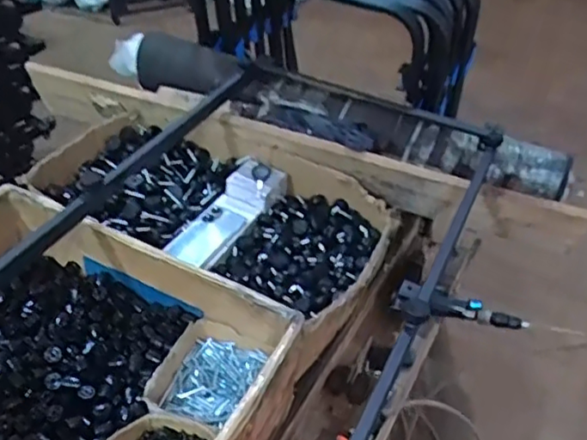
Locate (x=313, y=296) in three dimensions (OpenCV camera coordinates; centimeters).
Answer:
(3.1, 12.1, 98.2)

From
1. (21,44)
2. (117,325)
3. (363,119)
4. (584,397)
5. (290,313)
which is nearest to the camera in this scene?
(290,313)

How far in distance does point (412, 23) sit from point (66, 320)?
833 mm

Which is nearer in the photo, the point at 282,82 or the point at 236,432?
the point at 236,432

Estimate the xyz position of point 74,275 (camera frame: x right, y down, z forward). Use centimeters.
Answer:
(-35.4, 9.0, 99.9)

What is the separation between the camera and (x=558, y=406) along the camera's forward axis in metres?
1.599

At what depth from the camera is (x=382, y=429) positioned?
0.903m

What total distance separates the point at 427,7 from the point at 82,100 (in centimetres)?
73.7

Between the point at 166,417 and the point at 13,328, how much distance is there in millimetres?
277

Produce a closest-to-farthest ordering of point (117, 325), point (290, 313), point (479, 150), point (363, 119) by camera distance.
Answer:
point (290, 313) → point (117, 325) → point (479, 150) → point (363, 119)

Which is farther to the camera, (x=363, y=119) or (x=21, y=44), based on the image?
(x=21, y=44)

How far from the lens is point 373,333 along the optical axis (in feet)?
3.433

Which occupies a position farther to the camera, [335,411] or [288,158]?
[288,158]

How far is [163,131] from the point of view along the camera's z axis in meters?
1.233

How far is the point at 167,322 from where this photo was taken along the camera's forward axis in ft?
2.985

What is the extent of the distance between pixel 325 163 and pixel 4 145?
4.648 feet

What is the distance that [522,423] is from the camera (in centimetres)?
162.8

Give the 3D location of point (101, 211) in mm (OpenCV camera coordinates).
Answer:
(-342, -15, 1104)

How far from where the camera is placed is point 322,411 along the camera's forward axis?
96.0 cm

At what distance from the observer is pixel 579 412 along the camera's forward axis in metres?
1.603

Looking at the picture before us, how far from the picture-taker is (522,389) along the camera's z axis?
1.589 m

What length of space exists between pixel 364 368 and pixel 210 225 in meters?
0.357

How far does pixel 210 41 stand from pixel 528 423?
1.258 m
